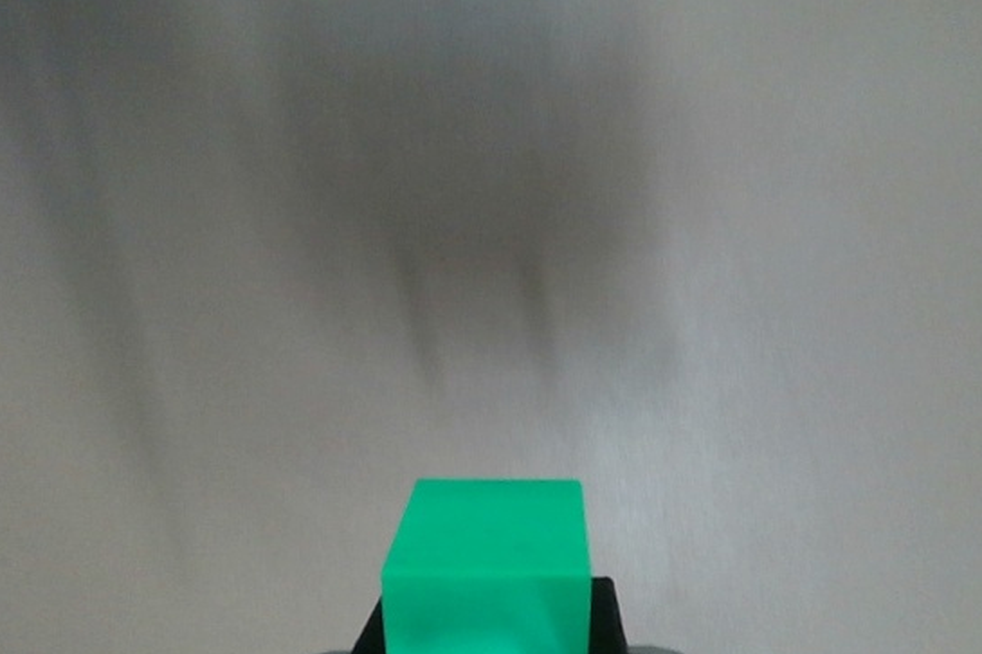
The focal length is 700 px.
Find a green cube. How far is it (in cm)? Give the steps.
Position in the image: (487, 579)
Edges: (382, 608), (590, 608)
Apparent span = 590 - 382 = 208 px
Physical span ~ 3.4 cm
Distance = focal length * physical span / apparent span = 700 * 3.4 / 208 = 11.4 cm
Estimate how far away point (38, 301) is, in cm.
26.9
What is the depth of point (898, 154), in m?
0.246
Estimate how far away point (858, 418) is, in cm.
26.5
